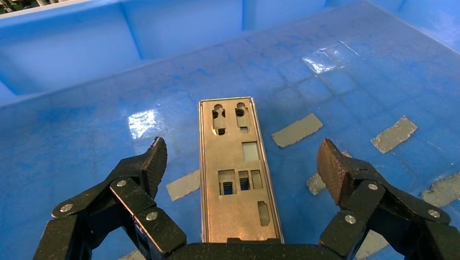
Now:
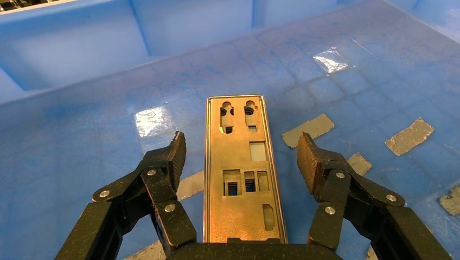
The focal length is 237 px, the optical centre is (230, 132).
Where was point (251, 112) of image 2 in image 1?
[242, 114]
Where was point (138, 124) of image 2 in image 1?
[131, 126]
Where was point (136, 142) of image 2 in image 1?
[130, 144]
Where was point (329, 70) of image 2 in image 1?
[317, 71]
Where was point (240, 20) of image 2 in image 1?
[230, 23]
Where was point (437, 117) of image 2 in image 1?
[420, 115]
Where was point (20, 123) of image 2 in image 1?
[12, 127]
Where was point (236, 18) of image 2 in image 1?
[227, 21]
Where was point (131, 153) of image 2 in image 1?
[124, 155]
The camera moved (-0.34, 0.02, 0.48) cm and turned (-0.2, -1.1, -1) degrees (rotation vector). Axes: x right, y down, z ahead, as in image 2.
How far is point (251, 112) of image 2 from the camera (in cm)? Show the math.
Same point in image 1: (242, 114)
Lens distortion: small
With the camera's turn undone = (242, 114) rotated by (0.2, 1.1, 1) degrees = (247, 113)
Parallax in x = 247 - 251 = -4 px, too small to triangulate
Depth ~ 18.5 cm
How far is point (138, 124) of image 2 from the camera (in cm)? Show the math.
Same point in image 1: (131, 126)
Lens distortion: small
With the camera's turn undone = (131, 126) rotated by (0.2, 1.1, 1) degrees = (136, 124)
Parallax in x = 136 - 138 = -2 px, too small to triangulate
Depth ~ 20.4 cm
